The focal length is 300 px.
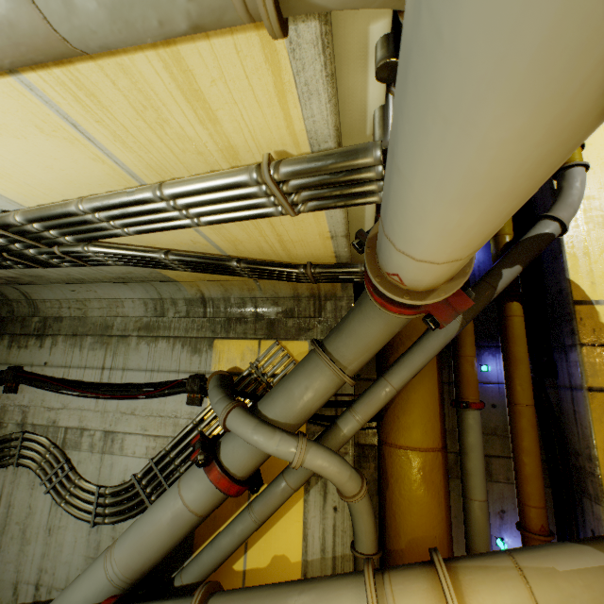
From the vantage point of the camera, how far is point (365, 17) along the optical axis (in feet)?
3.31

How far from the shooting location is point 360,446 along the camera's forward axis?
12.8 feet

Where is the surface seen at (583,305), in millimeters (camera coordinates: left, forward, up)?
(-3141, 3367, -37)

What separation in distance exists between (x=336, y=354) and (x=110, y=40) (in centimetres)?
268

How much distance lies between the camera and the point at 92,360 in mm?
4395

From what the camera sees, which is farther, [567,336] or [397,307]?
[567,336]

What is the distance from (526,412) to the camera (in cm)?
328

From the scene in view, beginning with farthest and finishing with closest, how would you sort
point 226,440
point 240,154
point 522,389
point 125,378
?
point 125,378 → point 522,389 → point 226,440 → point 240,154

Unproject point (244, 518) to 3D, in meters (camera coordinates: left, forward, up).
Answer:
(0.60, 3.18, -2.28)

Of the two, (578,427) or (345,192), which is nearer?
(345,192)

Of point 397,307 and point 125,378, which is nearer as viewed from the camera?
point 397,307

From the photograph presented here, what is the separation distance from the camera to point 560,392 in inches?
141

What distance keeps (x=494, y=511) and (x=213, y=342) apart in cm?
394

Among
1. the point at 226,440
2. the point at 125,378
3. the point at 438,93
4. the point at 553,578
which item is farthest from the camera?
the point at 125,378

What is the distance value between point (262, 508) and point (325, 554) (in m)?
0.91

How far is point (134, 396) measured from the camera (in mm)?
4039

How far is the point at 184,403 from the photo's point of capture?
399 cm

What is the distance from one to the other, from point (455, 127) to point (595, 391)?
156 inches

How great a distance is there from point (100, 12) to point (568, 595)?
3.61 m

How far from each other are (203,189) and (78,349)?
4.22 m

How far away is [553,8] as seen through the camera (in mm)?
414

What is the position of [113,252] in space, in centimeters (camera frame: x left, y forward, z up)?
(168, 269, 44)

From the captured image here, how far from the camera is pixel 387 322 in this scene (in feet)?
8.75
